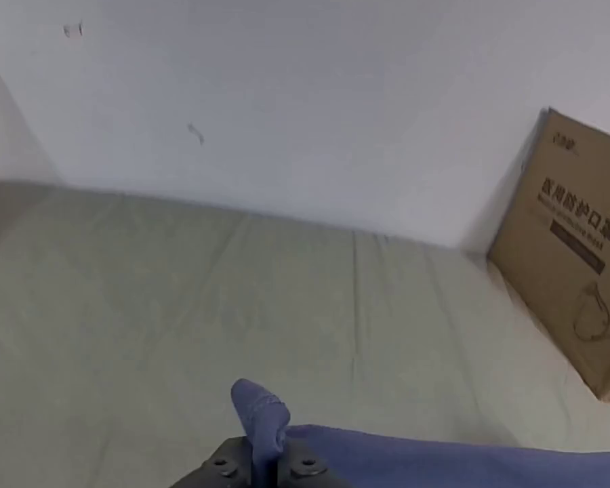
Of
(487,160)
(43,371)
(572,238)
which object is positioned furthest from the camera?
(487,160)

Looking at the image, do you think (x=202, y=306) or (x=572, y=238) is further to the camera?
(x=572, y=238)

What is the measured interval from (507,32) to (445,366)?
862 millimetres

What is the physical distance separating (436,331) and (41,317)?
27.18 inches

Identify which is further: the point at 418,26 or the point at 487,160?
the point at 487,160

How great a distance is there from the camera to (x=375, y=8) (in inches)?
31.29

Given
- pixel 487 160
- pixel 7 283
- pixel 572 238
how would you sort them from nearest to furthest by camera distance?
pixel 7 283 < pixel 572 238 < pixel 487 160

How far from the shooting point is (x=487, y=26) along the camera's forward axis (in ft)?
2.74

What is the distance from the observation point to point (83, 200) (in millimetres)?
813

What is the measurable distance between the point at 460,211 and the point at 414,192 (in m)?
0.17

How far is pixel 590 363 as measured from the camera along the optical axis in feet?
2.31

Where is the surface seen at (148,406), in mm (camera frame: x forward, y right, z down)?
(406, -186, 194)

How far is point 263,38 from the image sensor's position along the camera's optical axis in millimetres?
801

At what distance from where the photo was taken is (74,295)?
0.53m

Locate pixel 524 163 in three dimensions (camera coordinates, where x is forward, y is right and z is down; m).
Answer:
(1.045, 0.671, -0.254)

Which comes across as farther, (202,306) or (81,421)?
(202,306)

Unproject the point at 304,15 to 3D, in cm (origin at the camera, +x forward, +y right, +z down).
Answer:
(78.7, 1.0, -52.2)

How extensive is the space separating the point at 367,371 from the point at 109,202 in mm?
685

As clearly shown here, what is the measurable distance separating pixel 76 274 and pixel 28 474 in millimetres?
369

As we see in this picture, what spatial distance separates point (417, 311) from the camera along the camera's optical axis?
75.3 centimetres

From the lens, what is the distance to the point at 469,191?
1067mm

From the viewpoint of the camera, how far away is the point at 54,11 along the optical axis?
0.67 meters

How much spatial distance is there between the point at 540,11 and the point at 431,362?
38.17 inches
